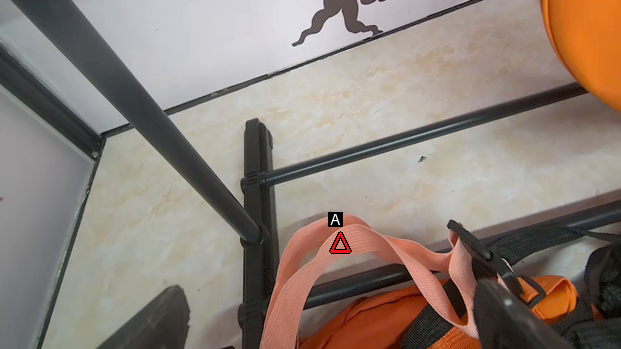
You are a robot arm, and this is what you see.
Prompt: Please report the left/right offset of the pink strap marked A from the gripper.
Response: 0.6 in to the right.

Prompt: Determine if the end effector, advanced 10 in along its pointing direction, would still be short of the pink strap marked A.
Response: Nope.

